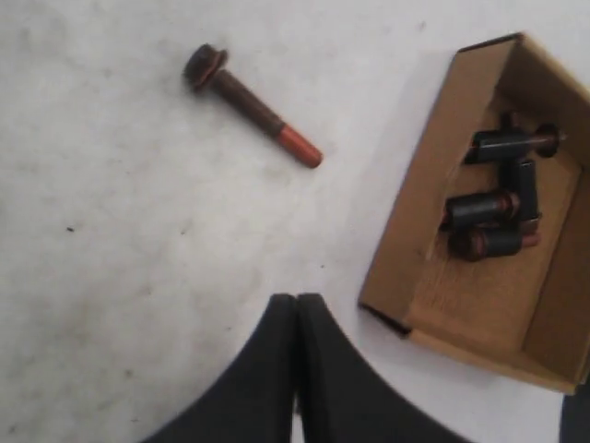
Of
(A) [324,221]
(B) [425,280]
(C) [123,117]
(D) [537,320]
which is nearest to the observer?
(C) [123,117]

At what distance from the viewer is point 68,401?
18.0 centimetres

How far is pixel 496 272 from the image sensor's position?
0.29 metres

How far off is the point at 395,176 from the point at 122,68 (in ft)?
0.48

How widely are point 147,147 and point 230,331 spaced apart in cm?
9.1

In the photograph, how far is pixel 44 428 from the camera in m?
0.18

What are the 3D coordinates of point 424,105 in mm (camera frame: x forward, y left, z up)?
(250, -71, 53)

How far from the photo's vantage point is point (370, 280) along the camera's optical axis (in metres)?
0.24

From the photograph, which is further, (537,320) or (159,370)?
(537,320)

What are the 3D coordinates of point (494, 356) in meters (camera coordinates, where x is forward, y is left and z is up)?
(0.263, -0.115, -0.090)

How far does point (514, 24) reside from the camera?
276 mm

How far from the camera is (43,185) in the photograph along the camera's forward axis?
16.8 centimetres

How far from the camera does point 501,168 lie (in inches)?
10.98

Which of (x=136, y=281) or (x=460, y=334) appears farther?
(x=460, y=334)

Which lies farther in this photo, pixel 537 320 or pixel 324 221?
pixel 537 320

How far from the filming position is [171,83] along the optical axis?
0.18 metres

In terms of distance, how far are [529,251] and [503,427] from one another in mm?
125

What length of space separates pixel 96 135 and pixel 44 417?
0.365 feet

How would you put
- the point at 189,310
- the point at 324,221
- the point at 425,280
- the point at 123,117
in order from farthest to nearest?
the point at 425,280, the point at 324,221, the point at 189,310, the point at 123,117

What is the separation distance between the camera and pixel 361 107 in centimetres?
23.1

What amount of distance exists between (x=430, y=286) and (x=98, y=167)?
192 millimetres

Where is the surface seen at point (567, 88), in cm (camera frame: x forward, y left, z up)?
(25.0, -14.9, 6.2)

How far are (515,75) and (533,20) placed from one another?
61mm
